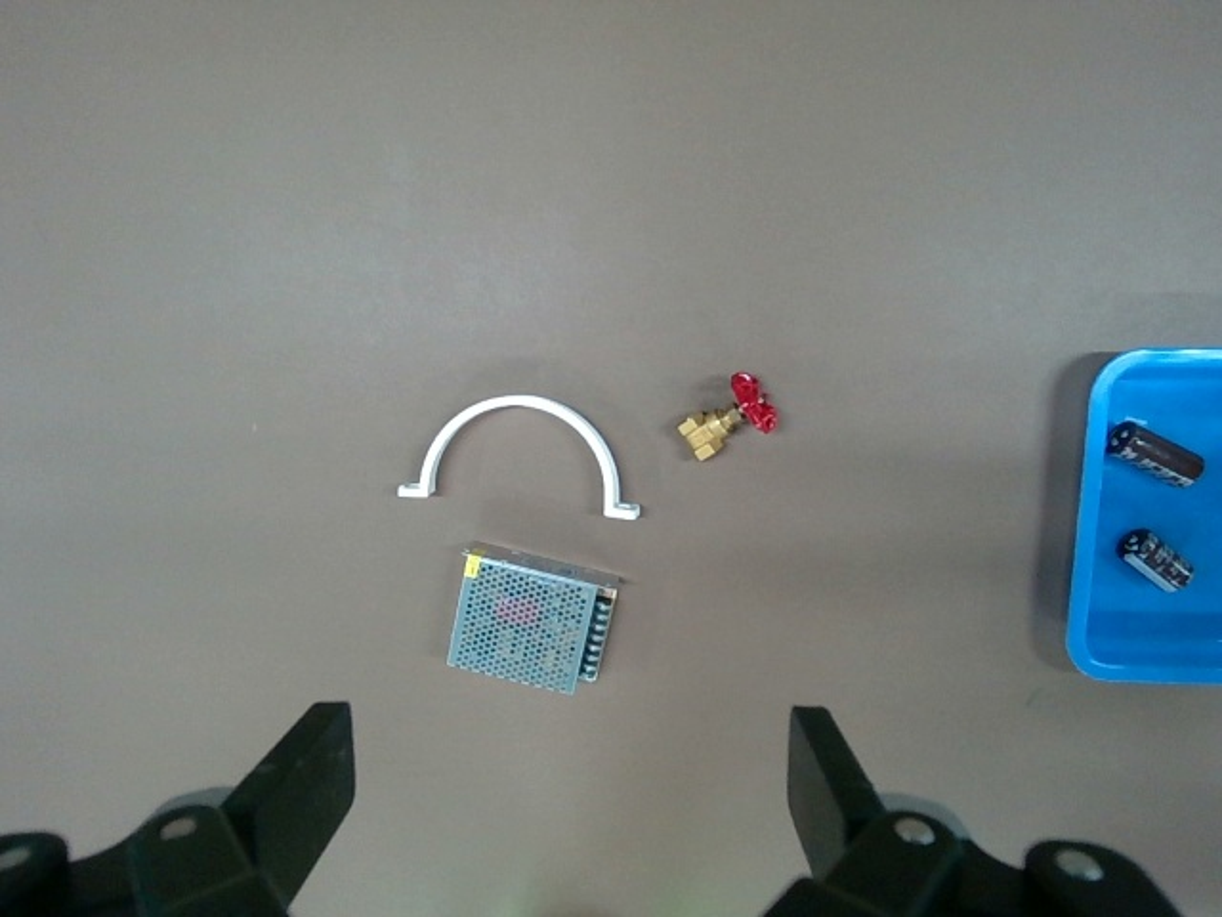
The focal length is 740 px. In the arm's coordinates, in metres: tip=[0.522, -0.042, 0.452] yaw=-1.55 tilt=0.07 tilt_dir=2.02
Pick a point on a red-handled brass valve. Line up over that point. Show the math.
Red-handled brass valve: pixel (730, 421)
Where the gripper would land: (641, 476)
Gap right in the picture ~ 0.071 m
Gap up in the picture ~ 0.048 m
Picture right, in the arm's axes = (cos(yaw), sin(yaw)) = (cos(-1.55), sin(-1.55)) = (0.021, -1.000)
Picture up, in the arm's axes = (-sin(yaw), cos(yaw)) = (1.000, 0.021)
Move = gap right * picture right + gap up * picture up = 0.071 * (0.021, -1.000) + 0.048 * (1.000, 0.021) = (0.049, -0.070) m
New position = tip + move = (0.522, -0.042) + (0.049, -0.070) = (0.571, -0.112) m
Length of the move = sqrt(0.049**2 + (-0.070)**2) = 0.085 m
Already lined up (within 0.02 m)? 0.085 >= 0.02, so no
